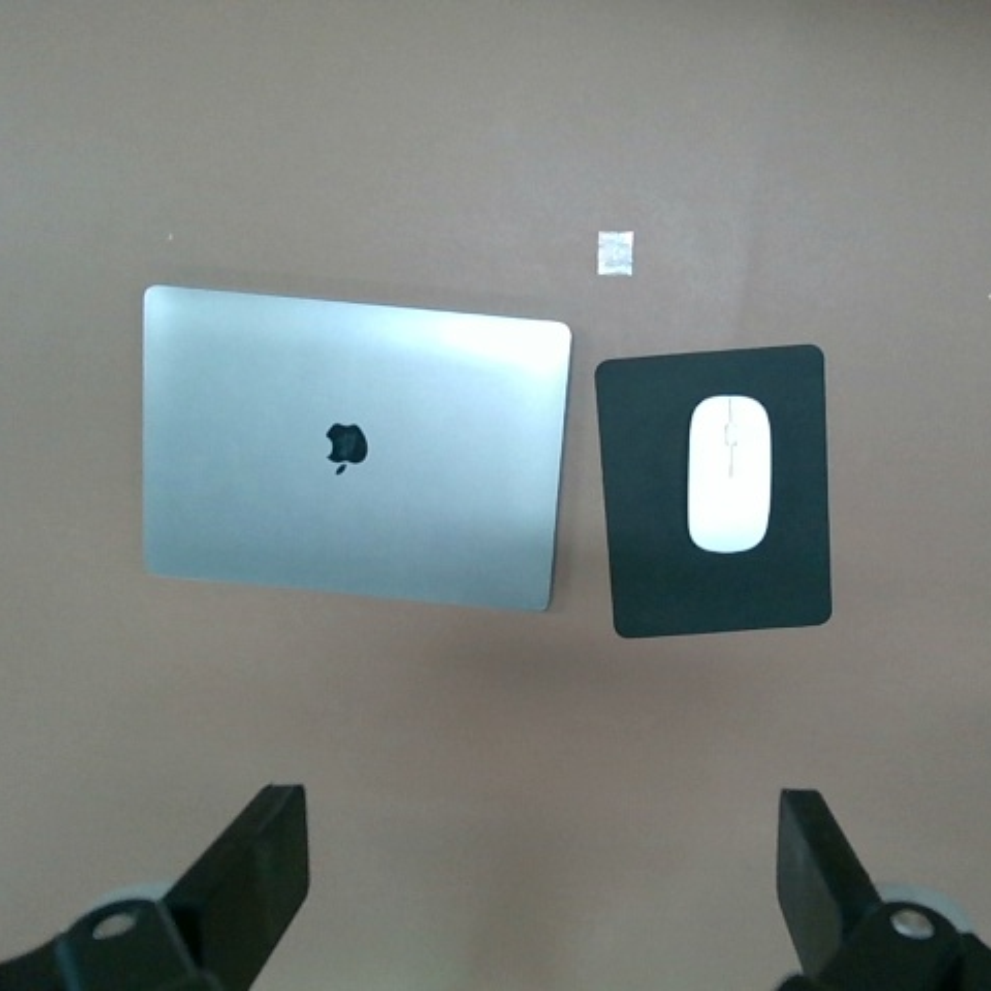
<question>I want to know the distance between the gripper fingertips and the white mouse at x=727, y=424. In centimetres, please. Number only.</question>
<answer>44.0</answer>
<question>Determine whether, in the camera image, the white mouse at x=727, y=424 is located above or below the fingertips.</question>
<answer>above</answer>
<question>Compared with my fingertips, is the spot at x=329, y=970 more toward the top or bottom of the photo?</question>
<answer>bottom</answer>
